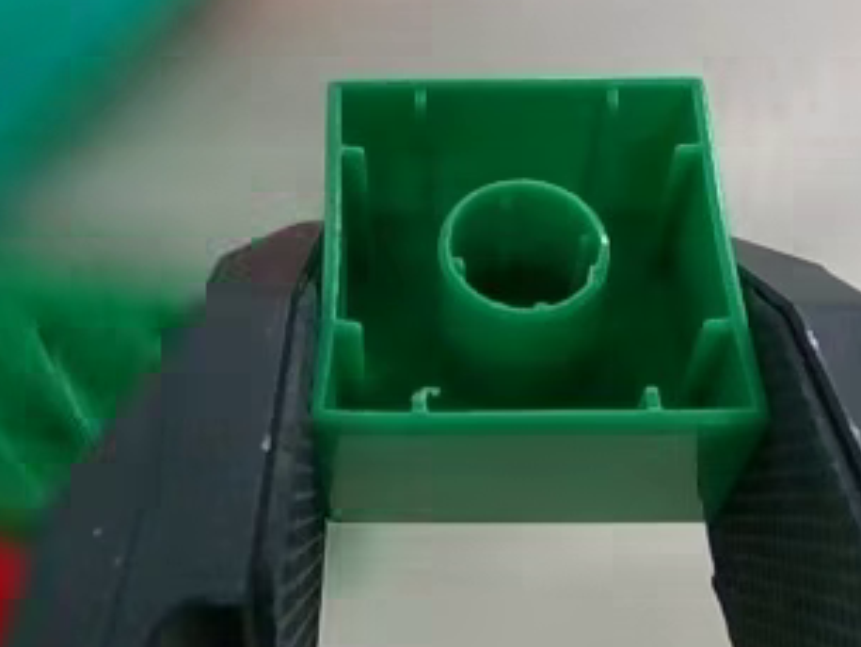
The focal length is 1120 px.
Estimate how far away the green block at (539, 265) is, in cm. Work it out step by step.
Physical size ≈ 3.6 cm
Opposite edges: (539, 80), (539, 521)
Size in pixels = 521 - 80 = 441 px
Depth = focal length · physical size / size in pixels = 1120 · 3.6 / 441 = 9.1 cm
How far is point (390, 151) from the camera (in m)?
0.098
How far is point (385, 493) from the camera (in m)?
0.084
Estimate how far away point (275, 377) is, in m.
0.072
